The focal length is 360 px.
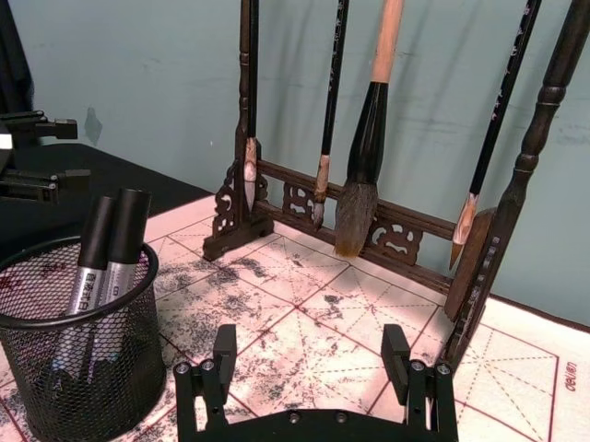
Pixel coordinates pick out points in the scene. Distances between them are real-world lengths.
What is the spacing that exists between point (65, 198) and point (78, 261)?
0.35 metres

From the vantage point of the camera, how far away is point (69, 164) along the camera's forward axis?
2.136 feet

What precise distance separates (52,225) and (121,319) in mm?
320

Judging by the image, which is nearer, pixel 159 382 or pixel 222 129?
pixel 159 382

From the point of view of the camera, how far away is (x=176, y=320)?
0.31m

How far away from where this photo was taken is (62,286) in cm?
24.5

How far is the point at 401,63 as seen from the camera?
14.37 inches

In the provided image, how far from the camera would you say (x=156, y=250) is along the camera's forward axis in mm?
408

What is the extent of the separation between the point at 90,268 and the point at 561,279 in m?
0.40

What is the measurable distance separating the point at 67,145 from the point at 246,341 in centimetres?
68.5

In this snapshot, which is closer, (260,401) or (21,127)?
(260,401)

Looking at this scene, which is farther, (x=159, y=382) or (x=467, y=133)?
(x=467, y=133)

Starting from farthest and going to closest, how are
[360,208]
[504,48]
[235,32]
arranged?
[235,32] → [504,48] → [360,208]

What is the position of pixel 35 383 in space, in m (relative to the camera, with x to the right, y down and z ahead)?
(-0.134, 0.085, 0.187)

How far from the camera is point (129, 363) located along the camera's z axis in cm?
20.9

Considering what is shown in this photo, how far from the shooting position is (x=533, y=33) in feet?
0.99

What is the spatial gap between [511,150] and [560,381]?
0.653ft

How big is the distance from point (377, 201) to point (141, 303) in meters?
0.19

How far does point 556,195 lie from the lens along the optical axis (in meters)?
0.33

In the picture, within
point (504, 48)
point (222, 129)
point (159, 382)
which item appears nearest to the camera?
point (159, 382)

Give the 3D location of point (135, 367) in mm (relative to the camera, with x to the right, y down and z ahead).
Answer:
(-93, 87, 214)

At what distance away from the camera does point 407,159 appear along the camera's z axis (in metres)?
0.39

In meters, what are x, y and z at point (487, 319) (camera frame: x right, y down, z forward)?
(0.182, 0.093, 0.337)
